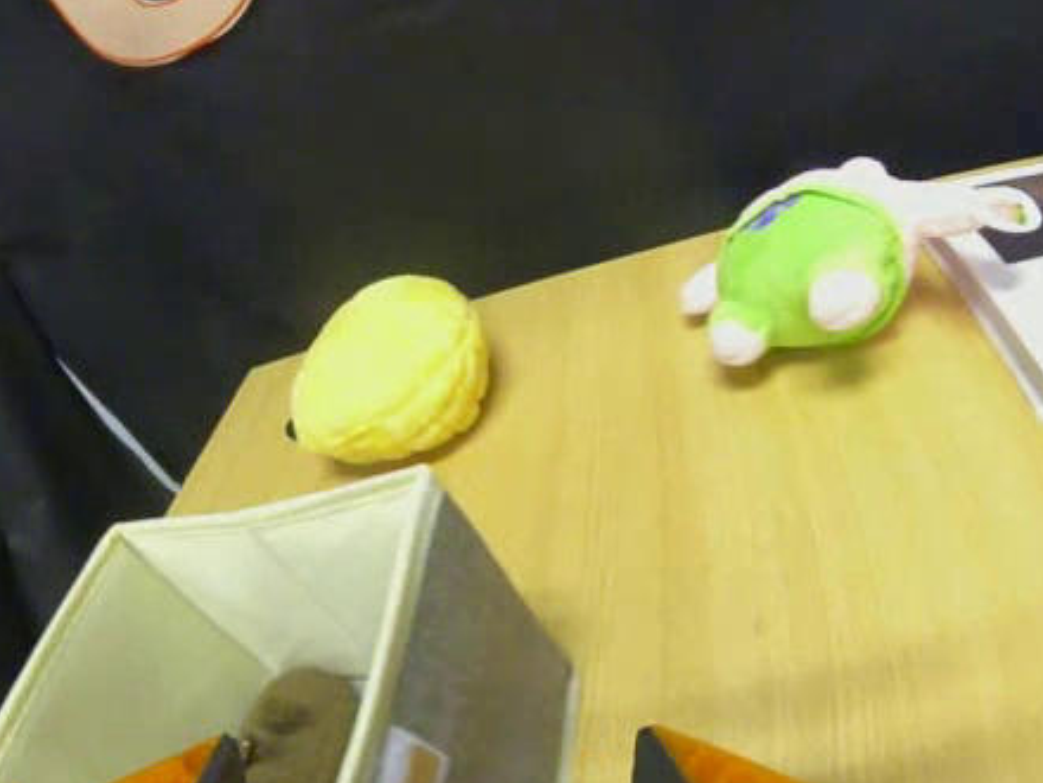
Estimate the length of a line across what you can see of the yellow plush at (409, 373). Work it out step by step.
Actual span: about 14.3 cm
Opposite edges: (295, 373), (491, 373)
Span in the image = 491 - 295 = 196 px
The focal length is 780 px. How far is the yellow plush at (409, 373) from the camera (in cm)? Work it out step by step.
Distance = focal length * actual span / span in the image = 780 * 14.3 / 196 = 56.9 cm
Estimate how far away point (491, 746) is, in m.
0.256
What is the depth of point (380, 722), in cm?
19.4
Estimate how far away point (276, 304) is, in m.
0.916
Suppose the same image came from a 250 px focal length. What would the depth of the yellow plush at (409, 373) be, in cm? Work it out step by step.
Distance = focal length * actual span / span in the image = 250 * 14.3 / 196 = 18.2 cm
